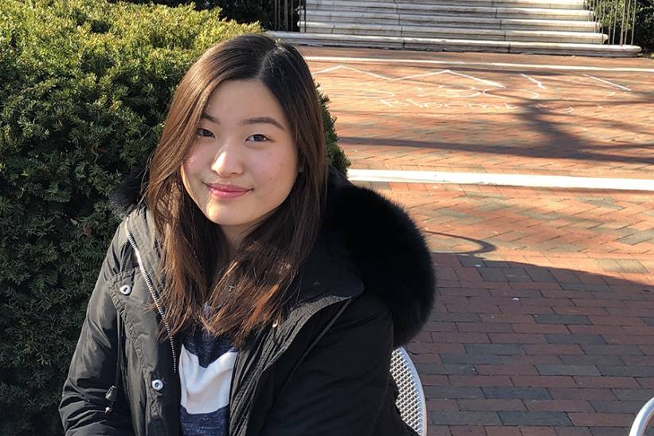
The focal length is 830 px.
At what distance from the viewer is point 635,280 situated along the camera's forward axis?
510cm

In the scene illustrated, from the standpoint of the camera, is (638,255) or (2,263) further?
(638,255)

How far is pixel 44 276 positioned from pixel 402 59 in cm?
1120

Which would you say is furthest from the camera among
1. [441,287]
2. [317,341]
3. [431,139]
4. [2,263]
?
[431,139]

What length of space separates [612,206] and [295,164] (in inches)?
199

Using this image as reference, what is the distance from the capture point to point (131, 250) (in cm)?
203

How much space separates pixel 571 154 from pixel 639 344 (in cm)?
393

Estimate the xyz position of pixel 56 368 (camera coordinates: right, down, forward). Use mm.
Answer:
(-956, 531, 2938)

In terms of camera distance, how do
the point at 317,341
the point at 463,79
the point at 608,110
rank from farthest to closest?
the point at 463,79
the point at 608,110
the point at 317,341

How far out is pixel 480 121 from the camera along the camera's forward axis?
919 centimetres

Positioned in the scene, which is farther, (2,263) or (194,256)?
(2,263)

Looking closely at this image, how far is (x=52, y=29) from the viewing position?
3.23 m

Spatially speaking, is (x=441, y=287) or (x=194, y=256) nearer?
(x=194, y=256)

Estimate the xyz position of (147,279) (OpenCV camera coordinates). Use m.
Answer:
(-0.42, 0.15, 1.97)

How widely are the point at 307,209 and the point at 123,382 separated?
62cm

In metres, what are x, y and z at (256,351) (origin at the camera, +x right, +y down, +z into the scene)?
(-0.16, 0.29, 1.84)

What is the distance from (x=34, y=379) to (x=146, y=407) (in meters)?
1.19

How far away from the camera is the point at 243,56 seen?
1.83 m

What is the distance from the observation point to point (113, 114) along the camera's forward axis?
2806 millimetres

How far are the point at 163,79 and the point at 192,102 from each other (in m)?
1.20

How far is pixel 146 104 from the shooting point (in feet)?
9.69

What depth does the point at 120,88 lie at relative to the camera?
2.86 m

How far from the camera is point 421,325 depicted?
76.1 inches
